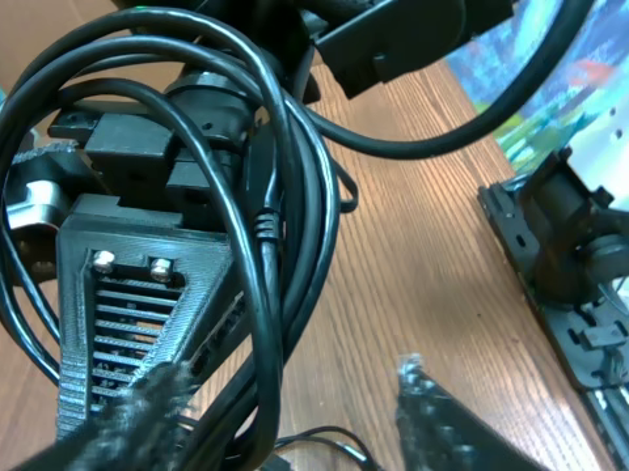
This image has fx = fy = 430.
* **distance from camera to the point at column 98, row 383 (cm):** 12.4
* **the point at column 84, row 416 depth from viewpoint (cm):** 11.6
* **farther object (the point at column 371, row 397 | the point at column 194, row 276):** point at column 371, row 397
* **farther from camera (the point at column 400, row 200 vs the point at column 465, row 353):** point at column 400, row 200
